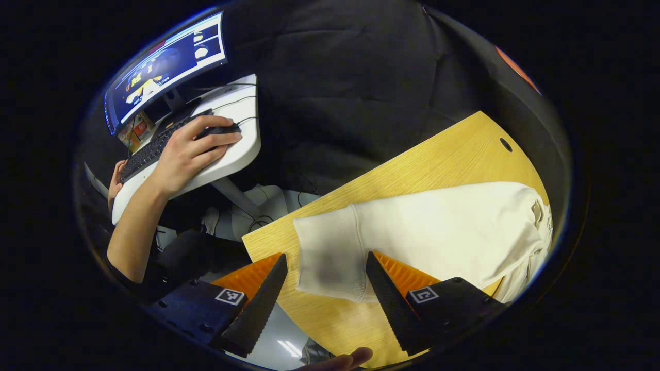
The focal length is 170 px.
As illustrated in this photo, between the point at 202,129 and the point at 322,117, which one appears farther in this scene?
the point at 322,117

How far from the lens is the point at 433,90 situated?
42.7 centimetres

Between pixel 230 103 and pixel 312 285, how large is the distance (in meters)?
0.460

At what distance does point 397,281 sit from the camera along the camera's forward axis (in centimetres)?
8.7

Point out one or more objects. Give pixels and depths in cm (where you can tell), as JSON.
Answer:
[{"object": "mouse", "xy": [225, 129], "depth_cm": 20.7}, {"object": "monitor", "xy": [165, 56]}, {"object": "white desk", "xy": [232, 154], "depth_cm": 20.0}, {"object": "keyboard", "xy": [149, 149]}, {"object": "ribbed cuff", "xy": [325, 273], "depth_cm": 14.0}]

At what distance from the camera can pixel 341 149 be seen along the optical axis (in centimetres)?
79.0

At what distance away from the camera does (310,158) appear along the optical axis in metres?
0.877

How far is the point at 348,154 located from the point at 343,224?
0.704 m

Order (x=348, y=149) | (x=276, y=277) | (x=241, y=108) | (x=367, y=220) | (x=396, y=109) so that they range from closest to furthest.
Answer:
(x=276, y=277) → (x=367, y=220) → (x=241, y=108) → (x=396, y=109) → (x=348, y=149)

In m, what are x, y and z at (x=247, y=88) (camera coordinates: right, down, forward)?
(-0.242, -0.338, 0.356)

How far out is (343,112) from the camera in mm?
589

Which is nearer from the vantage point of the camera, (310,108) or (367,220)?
(367,220)

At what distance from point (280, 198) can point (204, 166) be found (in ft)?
2.823

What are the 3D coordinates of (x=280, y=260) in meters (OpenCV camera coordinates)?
(-0.043, 0.071, 0.127)

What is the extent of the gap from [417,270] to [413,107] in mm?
657

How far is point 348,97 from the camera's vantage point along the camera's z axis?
0.521 m

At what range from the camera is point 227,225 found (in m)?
0.960

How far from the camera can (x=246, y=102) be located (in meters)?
0.295
